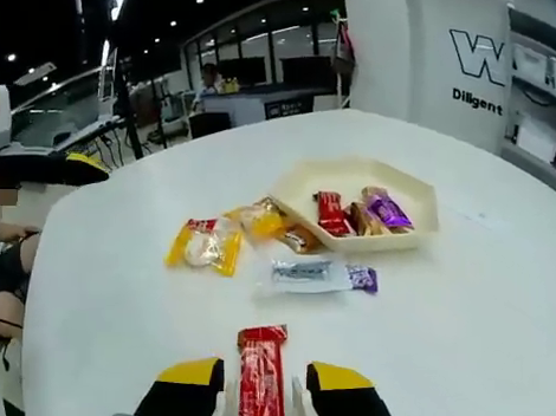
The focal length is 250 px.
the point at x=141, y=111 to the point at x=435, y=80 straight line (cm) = 431
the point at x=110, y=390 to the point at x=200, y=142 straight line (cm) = 65
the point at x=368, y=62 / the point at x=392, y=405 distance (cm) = 273
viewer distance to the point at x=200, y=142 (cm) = 67
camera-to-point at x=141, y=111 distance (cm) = 370
